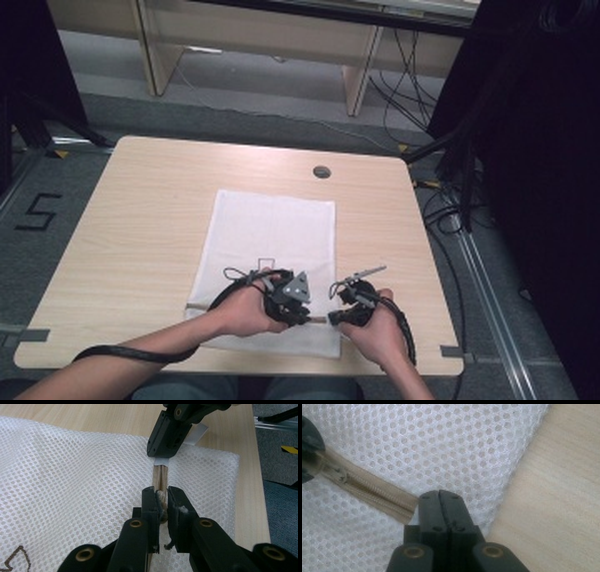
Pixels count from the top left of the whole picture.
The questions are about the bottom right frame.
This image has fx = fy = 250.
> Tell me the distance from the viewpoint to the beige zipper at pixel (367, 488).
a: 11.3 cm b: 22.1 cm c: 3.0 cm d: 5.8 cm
a
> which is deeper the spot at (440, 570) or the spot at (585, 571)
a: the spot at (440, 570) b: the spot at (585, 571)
b
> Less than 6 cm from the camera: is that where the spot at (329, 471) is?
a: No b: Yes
a
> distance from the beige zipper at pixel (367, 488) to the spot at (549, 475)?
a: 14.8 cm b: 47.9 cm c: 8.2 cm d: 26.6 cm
c
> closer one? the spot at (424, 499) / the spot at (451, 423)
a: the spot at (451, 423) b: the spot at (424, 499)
b
